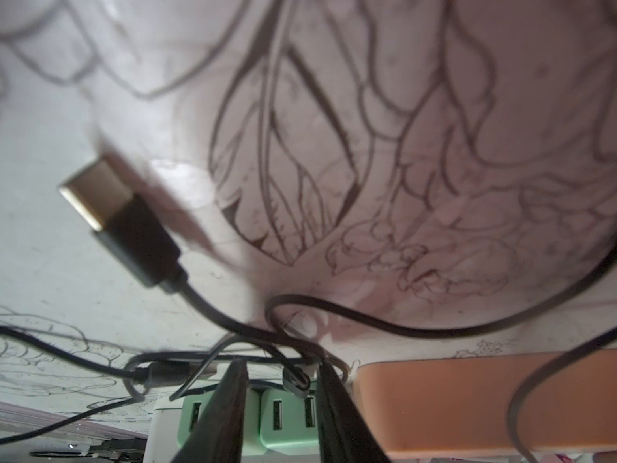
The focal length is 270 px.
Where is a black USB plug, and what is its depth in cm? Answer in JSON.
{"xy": [128, 229], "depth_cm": 5.0}
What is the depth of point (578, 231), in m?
0.062
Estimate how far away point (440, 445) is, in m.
0.101
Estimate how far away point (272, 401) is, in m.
0.144
